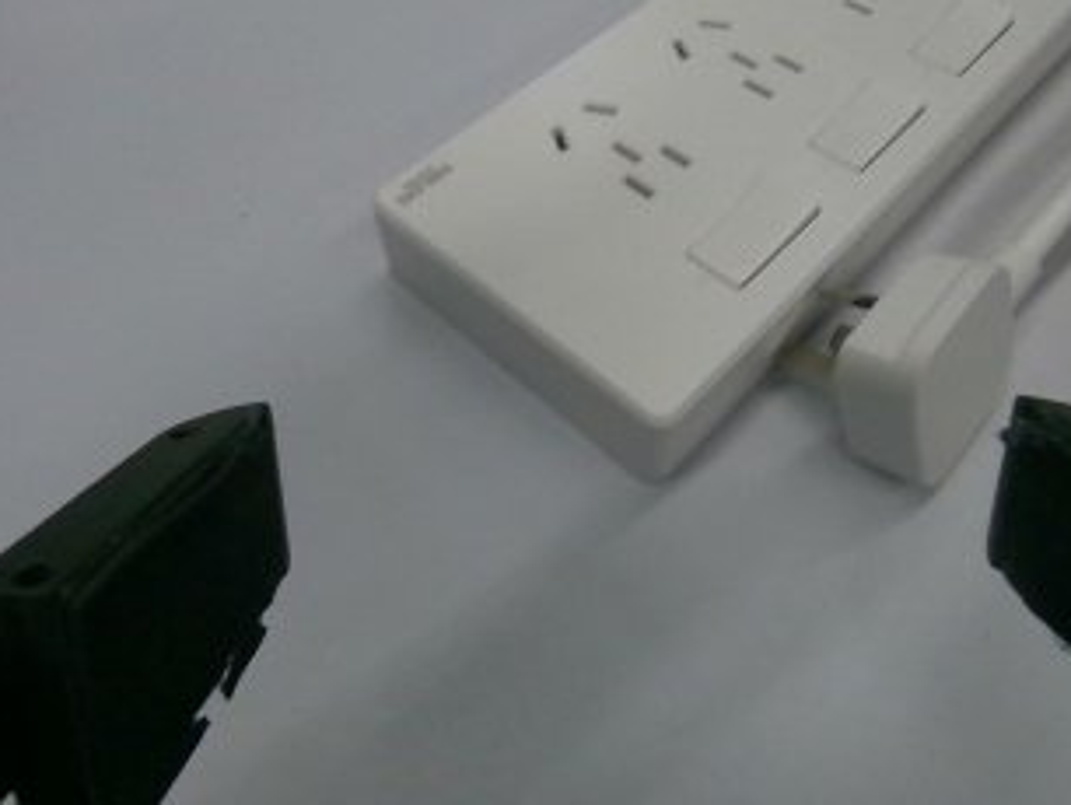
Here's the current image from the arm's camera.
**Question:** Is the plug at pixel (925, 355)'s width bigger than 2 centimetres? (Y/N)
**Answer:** Y

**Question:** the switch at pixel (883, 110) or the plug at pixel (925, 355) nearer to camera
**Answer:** plug

